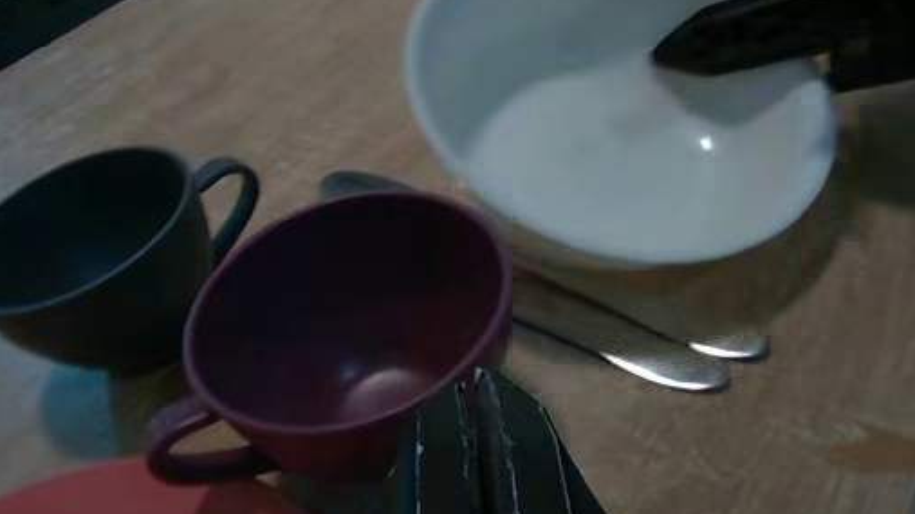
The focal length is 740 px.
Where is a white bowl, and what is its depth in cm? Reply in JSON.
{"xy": [610, 157], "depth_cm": 30.5}
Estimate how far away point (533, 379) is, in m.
0.253
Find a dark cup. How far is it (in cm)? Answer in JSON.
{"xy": [367, 302], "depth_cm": 26.7}
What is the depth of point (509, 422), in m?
0.086
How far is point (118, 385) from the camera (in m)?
0.307
